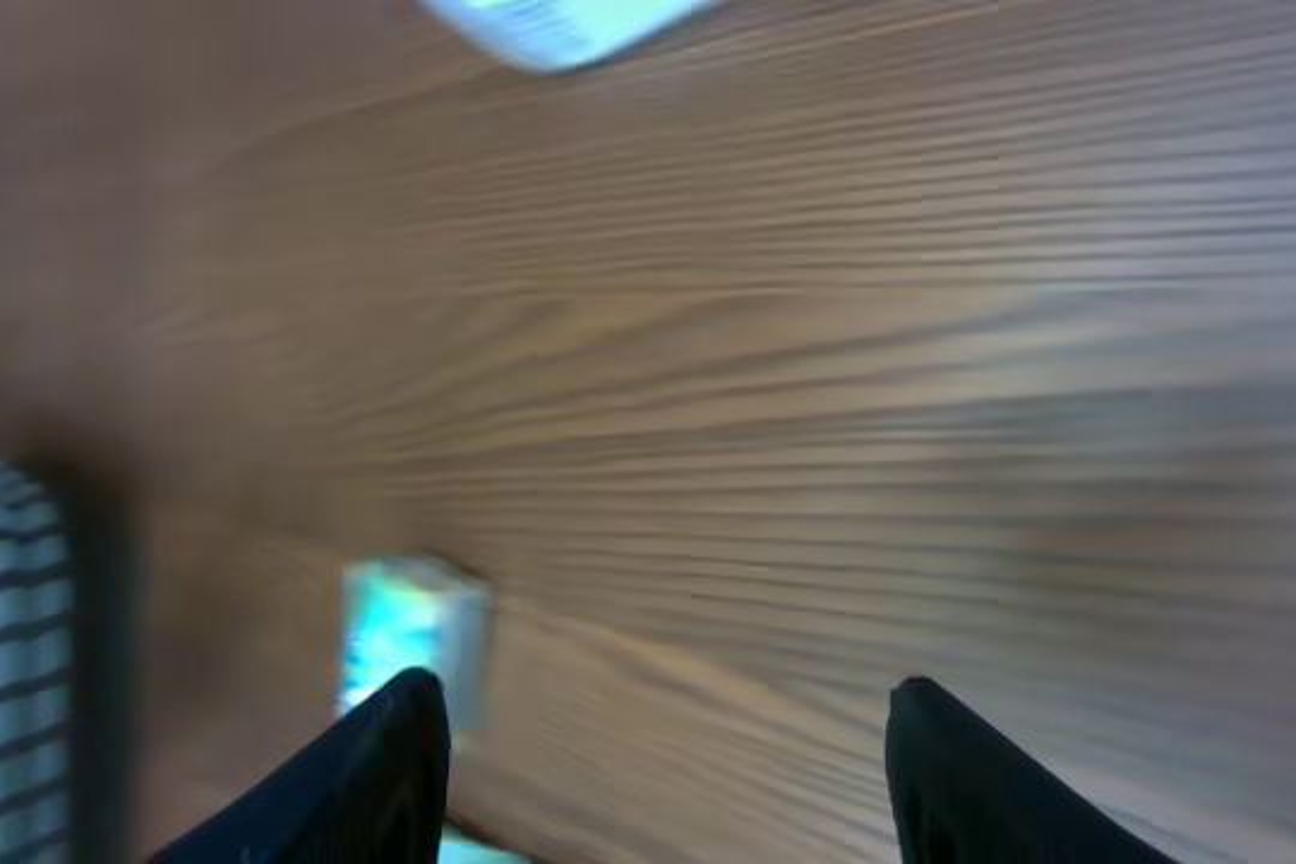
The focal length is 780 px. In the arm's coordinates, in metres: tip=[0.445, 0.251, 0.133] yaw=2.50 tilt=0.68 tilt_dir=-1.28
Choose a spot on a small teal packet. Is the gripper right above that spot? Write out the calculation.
Small teal packet: pixel (406, 634)
Where the gripper would land: (967, 538)
Error right in the picture ≈ -0.203 m
Error up in the picture ≈ -0.056 m
Picture right, in the arm's axes = (cos(yaw), sin(yaw)) = (cos(2.50), sin(2.50)) = (-0.801, 0.598)
Picture up, in the arm's axes = (-sin(yaw), cos(yaw)) = (-0.598, -0.801)
Move = error right · picture right + error up · picture up = -0.203 · (-0.801, 0.598) + (-0.056) · (-0.598, -0.801) = (0.196, -0.077) m
New position = tip + move = (0.445, 0.251) + (0.196, -0.077) = (0.641, 0.174) m
Length of the move = √(0.196² + (-0.077)²) = 0.211 m
Lined up (within 0.02 m)? 0.211 ≥ 0.02, so no
